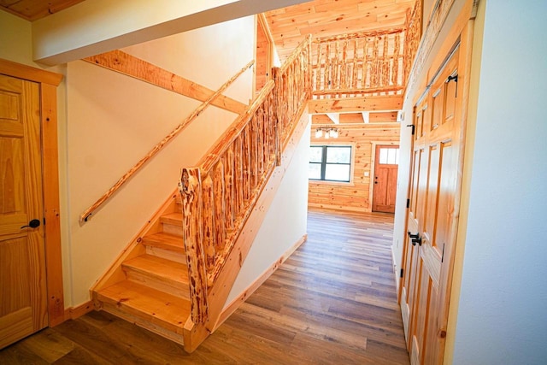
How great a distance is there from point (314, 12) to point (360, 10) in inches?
36.8

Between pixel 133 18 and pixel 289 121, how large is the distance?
83.1 inches

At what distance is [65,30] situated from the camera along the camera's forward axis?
158cm

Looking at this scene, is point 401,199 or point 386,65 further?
point 386,65

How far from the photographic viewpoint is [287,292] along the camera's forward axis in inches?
105

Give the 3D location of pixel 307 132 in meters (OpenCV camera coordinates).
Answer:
(0.60, -0.87, 4.14)

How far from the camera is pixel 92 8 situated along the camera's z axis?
1444mm

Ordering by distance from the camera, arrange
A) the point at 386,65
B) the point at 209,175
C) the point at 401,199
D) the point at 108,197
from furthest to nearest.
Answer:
1. the point at 386,65
2. the point at 401,199
3. the point at 108,197
4. the point at 209,175

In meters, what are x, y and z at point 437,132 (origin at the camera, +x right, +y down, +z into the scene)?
(0.97, -0.29, 1.38)

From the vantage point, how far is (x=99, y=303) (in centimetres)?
220

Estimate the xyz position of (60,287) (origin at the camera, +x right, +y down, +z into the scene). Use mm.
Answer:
(-1821, 898, 2002)

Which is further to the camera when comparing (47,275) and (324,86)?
(324,86)

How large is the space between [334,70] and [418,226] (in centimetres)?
334

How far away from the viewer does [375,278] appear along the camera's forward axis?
3.08 m

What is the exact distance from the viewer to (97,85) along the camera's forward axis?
213 cm

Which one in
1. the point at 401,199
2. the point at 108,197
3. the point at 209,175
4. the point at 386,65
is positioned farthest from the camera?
the point at 386,65

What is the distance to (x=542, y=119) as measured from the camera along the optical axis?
78 cm

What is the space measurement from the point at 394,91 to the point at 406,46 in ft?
2.27

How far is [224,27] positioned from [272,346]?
4304 mm

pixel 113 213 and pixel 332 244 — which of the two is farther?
pixel 332 244

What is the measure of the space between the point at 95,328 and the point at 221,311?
105 centimetres

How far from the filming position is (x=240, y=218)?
215cm

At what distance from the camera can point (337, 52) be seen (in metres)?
4.10
